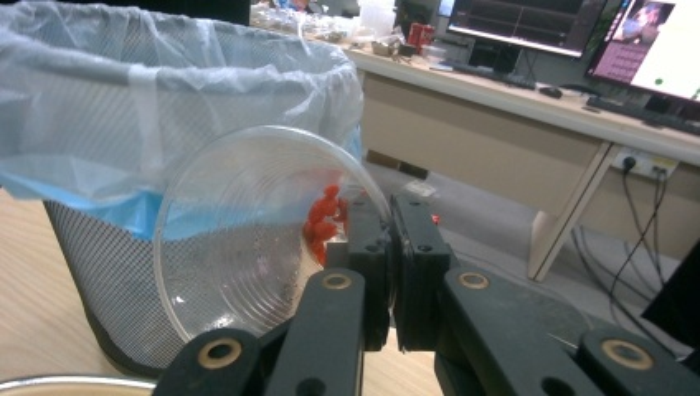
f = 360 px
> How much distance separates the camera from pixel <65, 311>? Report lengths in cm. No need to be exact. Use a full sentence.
From where the picture was taken, pixel <65, 311> is about 35 cm away.
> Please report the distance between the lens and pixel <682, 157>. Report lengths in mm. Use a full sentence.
Pixel <682, 157> has a depth from the camera of 1148 mm.
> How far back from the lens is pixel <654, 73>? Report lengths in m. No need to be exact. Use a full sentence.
The range from the camera to pixel <654, 73> is 1.40 m.
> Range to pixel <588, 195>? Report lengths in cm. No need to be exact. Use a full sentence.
Pixel <588, 195> lies at roughly 134 cm from the camera.
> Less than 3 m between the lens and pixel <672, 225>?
Yep.
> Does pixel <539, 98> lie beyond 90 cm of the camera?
Yep.
